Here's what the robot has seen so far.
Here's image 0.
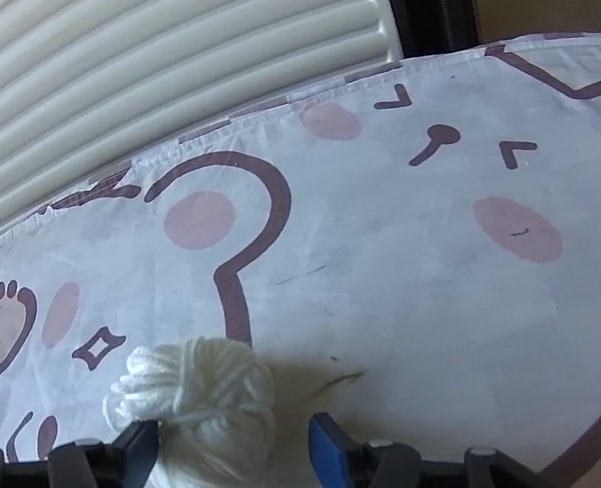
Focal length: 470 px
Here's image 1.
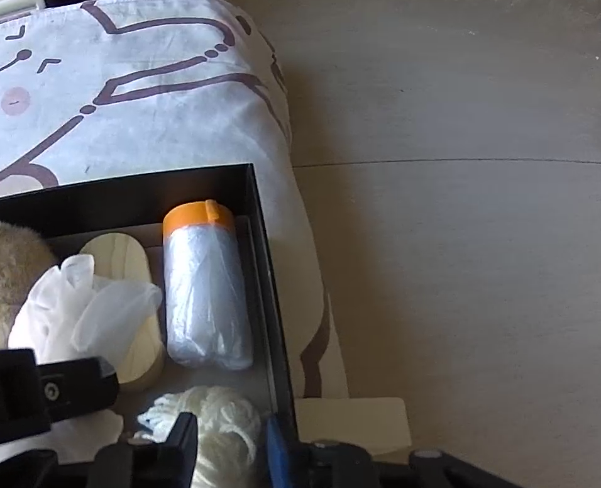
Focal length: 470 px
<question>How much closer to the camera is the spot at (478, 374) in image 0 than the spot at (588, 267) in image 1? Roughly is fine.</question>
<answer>38 centimeters</answer>
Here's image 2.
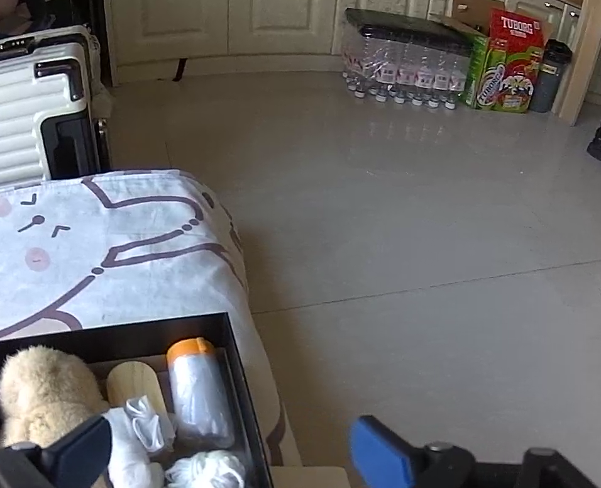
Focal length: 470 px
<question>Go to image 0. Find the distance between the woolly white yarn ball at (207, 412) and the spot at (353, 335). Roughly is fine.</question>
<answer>8 centimeters</answer>
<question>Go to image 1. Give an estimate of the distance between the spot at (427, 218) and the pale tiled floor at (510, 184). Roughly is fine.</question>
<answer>16 centimeters</answer>
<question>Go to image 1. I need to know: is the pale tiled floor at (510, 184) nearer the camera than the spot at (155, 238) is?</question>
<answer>no</answer>
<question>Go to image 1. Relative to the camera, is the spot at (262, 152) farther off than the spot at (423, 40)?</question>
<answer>no</answer>
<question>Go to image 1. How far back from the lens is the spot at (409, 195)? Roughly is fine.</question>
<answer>56 centimeters</answer>
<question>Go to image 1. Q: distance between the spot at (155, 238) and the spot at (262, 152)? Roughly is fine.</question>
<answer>12 centimeters</answer>
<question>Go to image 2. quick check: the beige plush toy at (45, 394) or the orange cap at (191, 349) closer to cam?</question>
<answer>the beige plush toy</answer>
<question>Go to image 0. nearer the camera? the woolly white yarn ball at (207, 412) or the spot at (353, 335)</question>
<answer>the woolly white yarn ball at (207, 412)</answer>
